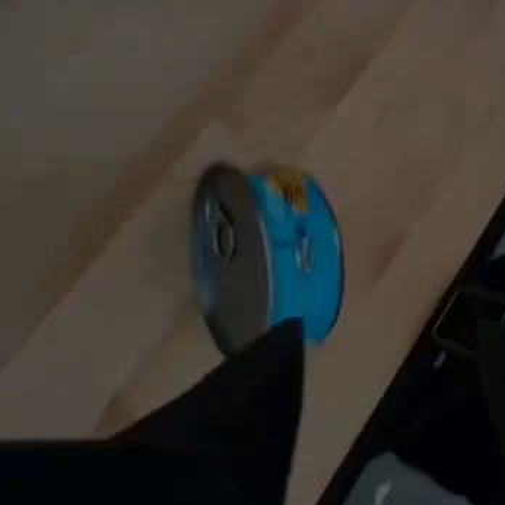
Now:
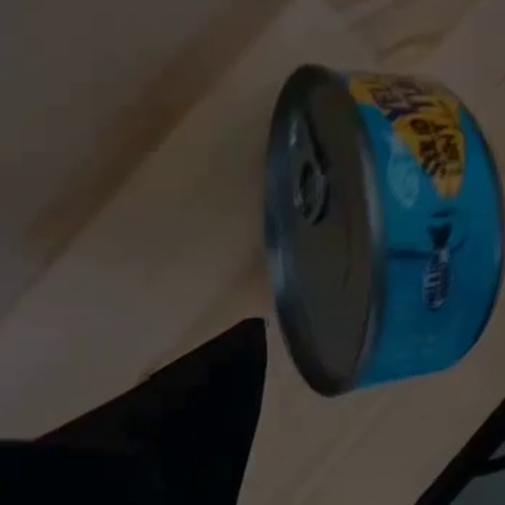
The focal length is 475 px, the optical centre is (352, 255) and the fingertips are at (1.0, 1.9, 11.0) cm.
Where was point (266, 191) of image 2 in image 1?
[193, 248]
